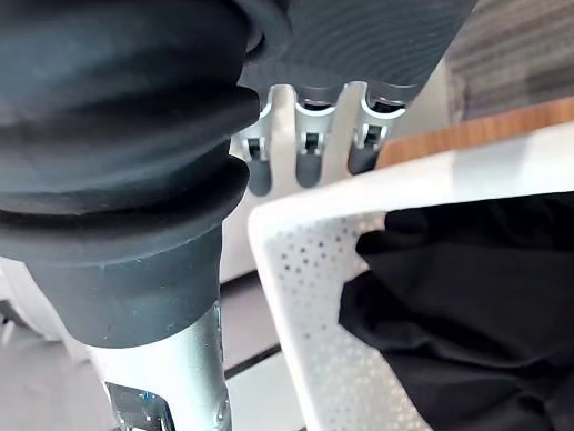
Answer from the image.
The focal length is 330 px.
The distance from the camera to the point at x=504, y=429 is 19 centimetres.
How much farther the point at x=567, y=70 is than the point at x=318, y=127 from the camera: 30 centimetres.
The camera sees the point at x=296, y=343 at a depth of 25 centimetres.
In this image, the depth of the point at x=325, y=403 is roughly 26 centimetres.
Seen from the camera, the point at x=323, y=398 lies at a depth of 26 centimetres.
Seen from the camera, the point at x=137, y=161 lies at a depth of 4 centimetres.
